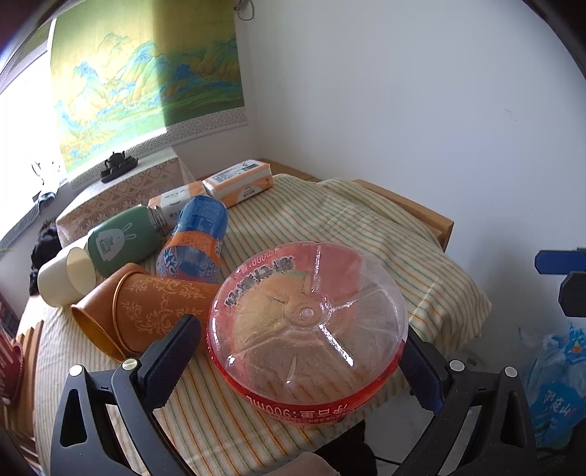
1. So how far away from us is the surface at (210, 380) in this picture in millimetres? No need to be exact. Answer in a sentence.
Its depth is about 149 mm.
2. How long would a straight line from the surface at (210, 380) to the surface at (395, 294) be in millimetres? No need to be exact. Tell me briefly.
roughly 152 mm
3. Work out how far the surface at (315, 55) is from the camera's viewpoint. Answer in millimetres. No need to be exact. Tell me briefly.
817 mm.
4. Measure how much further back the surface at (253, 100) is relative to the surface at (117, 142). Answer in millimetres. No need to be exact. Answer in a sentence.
It's 404 mm farther away.
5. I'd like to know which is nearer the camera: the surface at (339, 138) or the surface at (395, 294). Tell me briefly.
Should be the surface at (395, 294).
